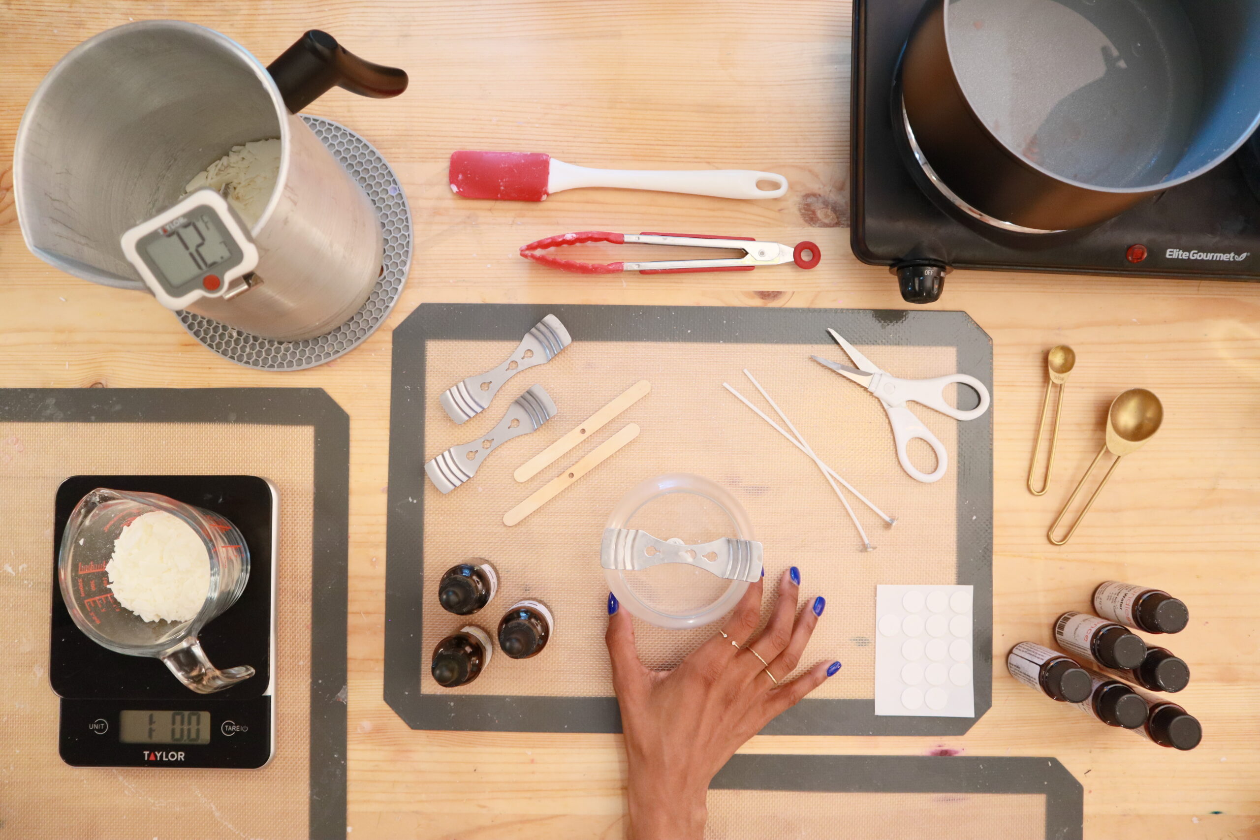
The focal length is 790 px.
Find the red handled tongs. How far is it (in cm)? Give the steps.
Location: (672, 266)
Edge pixels: (520, 251), (820, 256)
Apparent size = √((820 − 520)² + (256 − 251)²) = 300 px
Physical size ≈ 20.9 cm
Distance from the camera = focal length × physical size / apparent size = 790 × 20.9 / 300 = 55.0 cm
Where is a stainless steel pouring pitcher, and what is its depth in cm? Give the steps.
Location: (180, 130)
Edge pixels: (29, 107), (381, 235)
Apparent size = √((381 − 29)² + (235 − 107)²) = 375 px
Physical size ≈ 20.7 cm
Distance from the camera = focal length × physical size / apparent size = 790 × 20.7 / 375 = 43.6 cm
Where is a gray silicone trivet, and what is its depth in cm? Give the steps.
Location: (379, 296)
Edge pixels: (266, 369), (392, 170)
Apparent size = √((392 − 266)² + (369 − 170)²) = 236 px
Physical size ≈ 16.3 cm
Distance from the camera = focal length × physical size / apparent size = 790 × 16.3 / 236 = 54.6 cm
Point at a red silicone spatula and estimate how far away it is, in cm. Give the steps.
Location: (570, 176)
Edge pixels: (451, 171), (786, 184)
Apparent size = √((786 − 451)² + (184 − 171)²) = 335 px
Physical size ≈ 23.3 cm
Distance from the camera = focal length × physical size / apparent size = 790 × 23.3 / 335 = 54.9 cm
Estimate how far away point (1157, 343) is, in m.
0.562
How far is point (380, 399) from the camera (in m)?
0.557
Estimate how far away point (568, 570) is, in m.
0.557
